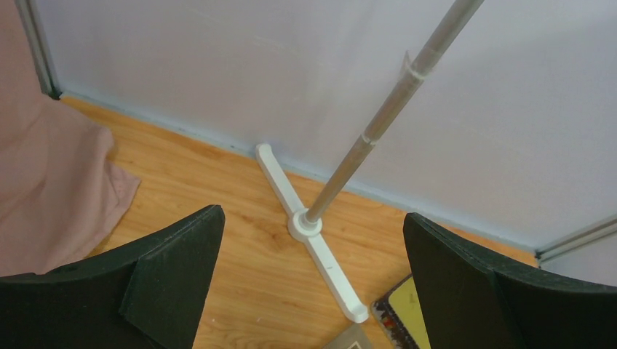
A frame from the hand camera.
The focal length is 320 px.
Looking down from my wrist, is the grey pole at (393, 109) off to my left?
Nope

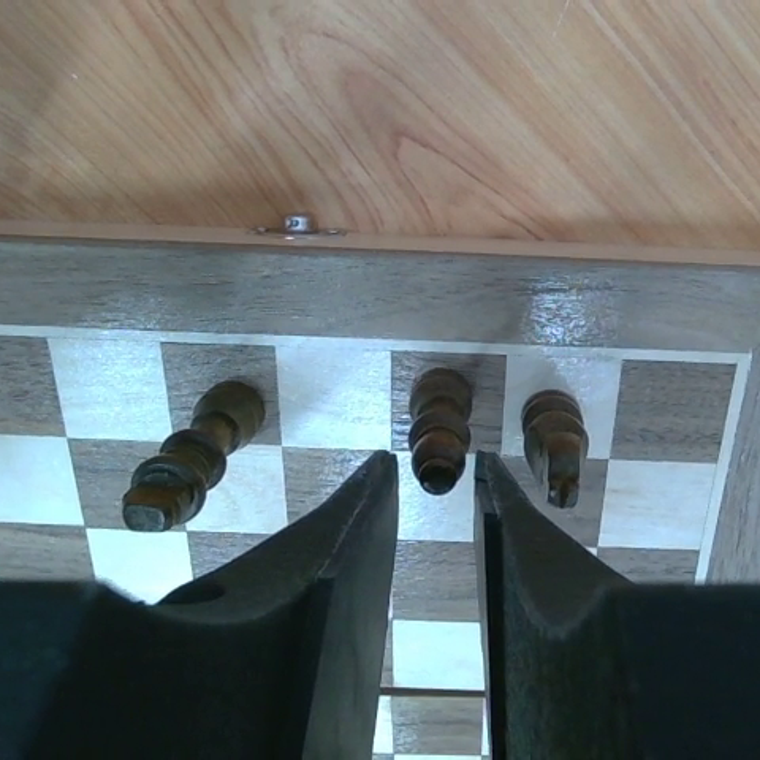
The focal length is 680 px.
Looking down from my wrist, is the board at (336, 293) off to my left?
Yep

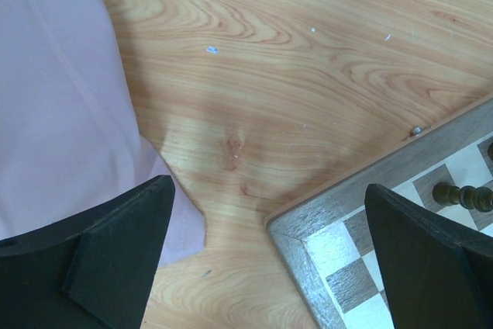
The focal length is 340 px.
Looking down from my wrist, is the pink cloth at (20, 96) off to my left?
Yep

